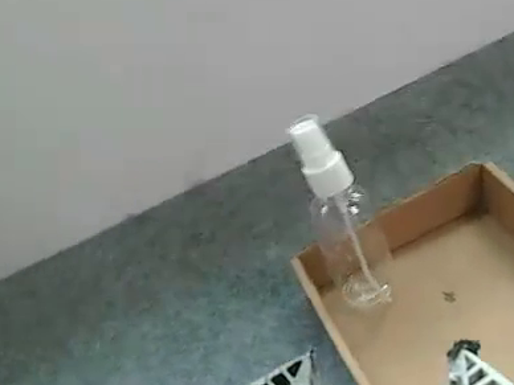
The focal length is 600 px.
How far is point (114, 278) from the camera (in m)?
0.473
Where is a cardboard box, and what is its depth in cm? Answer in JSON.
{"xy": [486, 270], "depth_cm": 39.4}
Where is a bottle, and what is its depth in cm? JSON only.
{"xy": [351, 240], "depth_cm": 35.3}
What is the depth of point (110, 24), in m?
0.410
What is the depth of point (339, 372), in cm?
37.7
